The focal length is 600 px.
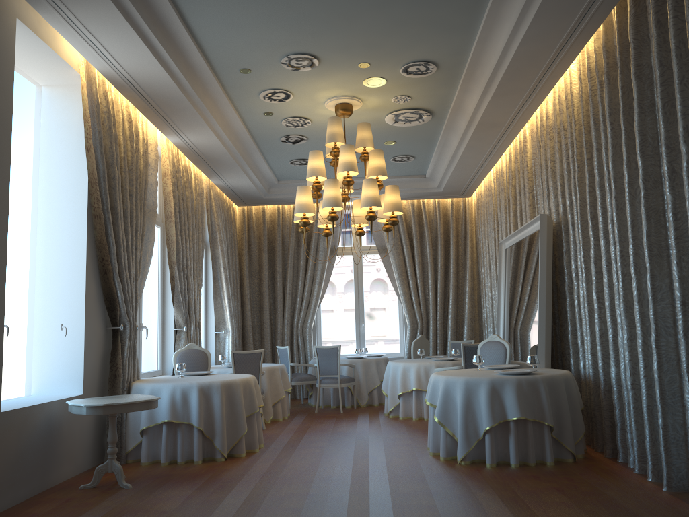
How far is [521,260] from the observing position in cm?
817

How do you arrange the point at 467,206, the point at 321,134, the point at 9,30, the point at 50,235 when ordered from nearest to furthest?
the point at 9,30 < the point at 50,235 < the point at 321,134 < the point at 467,206

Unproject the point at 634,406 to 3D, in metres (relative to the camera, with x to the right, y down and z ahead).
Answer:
(2.57, 1.31, 5.28)

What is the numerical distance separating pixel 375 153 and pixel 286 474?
13.0 ft

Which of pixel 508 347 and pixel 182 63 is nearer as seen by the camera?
pixel 182 63

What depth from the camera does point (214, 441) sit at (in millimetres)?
6324

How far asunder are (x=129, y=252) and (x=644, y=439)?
5.59 metres

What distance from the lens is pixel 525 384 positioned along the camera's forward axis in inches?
226

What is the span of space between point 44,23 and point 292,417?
6417 mm

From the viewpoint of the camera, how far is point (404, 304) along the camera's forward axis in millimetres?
12214

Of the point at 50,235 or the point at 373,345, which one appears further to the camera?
the point at 373,345

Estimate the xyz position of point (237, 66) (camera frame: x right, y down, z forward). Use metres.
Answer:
(-1.21, -2.17, 6.73)

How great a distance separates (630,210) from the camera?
5206 millimetres

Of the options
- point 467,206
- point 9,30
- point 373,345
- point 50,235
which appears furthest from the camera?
point 373,345

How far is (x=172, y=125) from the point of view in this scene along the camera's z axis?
7.80m

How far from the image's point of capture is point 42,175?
634 cm

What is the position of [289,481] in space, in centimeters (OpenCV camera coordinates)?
(-49, 199, 533)

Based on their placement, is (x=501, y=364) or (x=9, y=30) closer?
(x=9, y=30)

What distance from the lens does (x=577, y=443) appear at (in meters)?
5.95

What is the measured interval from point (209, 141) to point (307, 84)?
1934mm

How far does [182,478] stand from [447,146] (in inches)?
255

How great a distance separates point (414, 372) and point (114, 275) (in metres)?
4.52
